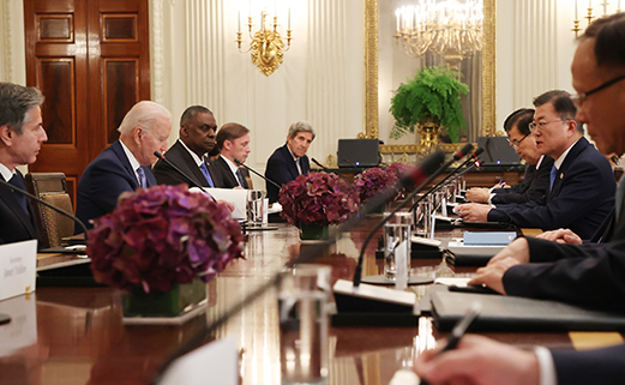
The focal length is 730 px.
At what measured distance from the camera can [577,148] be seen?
3478 millimetres

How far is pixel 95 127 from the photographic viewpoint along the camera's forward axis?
7222 millimetres

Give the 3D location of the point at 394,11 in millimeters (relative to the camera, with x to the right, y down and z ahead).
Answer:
(789, -1752, 7020)

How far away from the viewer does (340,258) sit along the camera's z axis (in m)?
2.27

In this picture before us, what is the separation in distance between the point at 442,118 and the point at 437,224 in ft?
11.9

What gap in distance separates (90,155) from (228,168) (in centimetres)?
216

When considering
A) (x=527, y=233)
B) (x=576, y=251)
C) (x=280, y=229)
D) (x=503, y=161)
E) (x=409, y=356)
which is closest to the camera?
(x=409, y=356)

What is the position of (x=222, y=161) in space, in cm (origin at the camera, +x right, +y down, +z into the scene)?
(-71, -24, 572)

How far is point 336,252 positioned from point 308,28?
490 cm

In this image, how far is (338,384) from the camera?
36.0 inches

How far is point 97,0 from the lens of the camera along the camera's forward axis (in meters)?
7.11

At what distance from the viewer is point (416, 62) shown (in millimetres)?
6981

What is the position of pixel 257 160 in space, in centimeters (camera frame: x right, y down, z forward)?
(-54, -32, 711)

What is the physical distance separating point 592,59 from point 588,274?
409 mm

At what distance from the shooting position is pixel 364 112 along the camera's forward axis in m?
7.06

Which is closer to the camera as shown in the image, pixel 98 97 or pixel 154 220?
pixel 154 220

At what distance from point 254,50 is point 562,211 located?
14.1 feet

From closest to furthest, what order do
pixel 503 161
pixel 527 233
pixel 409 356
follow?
1. pixel 409 356
2. pixel 527 233
3. pixel 503 161

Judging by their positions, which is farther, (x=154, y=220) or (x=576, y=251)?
(x=576, y=251)

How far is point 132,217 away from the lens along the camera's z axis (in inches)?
48.6

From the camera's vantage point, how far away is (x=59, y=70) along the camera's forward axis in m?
7.21

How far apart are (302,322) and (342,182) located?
2.03m

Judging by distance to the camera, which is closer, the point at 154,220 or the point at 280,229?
the point at 154,220
